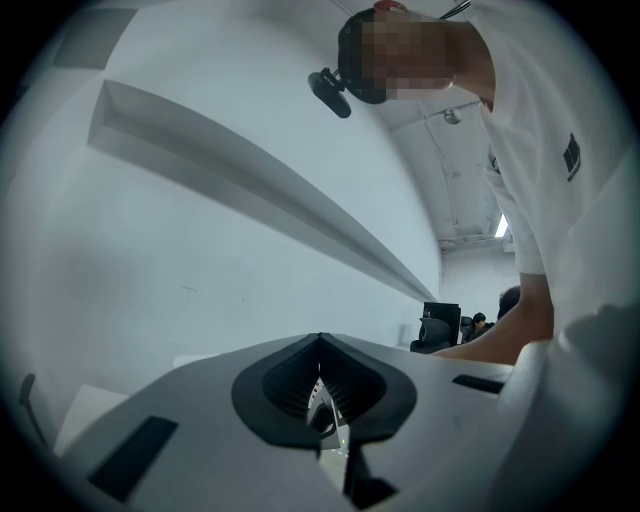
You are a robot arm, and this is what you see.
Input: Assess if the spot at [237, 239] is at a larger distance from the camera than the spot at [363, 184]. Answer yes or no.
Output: No.
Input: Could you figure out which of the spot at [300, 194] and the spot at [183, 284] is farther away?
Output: The spot at [300, 194].
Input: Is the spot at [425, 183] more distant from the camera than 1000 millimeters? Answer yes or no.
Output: Yes.
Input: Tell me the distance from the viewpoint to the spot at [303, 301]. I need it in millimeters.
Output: 624 millimeters.
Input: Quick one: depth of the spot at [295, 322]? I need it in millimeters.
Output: 588 millimeters.
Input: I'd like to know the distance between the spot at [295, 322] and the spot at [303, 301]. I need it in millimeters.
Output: 94 millimeters.
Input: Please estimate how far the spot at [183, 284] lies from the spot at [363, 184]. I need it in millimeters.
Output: 897 millimeters.
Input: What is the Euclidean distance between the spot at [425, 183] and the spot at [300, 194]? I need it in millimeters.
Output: 2740 millimeters.
